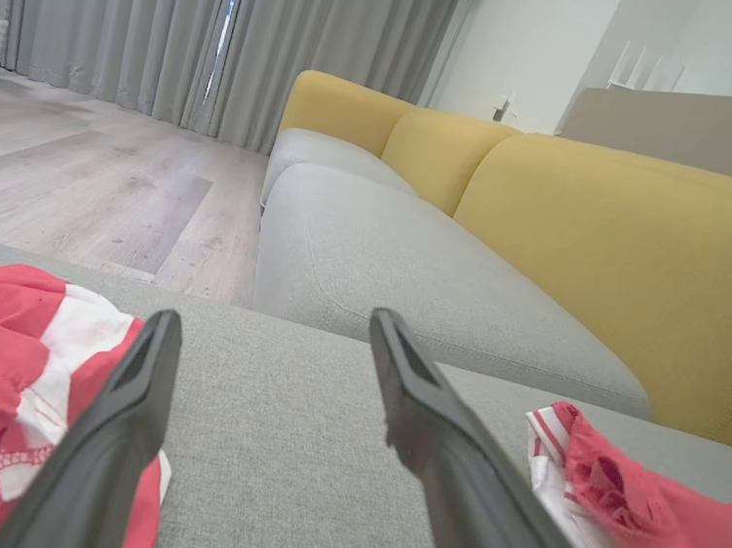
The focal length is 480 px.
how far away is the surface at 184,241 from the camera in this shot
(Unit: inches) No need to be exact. ~57 in.
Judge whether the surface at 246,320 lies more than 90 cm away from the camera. Nope.
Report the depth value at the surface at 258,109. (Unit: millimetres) ~3430 mm.
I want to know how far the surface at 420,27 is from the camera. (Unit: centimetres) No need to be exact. ~347 cm.
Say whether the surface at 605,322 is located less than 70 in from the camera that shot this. Yep.
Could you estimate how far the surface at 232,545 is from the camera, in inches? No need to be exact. ~8 in.
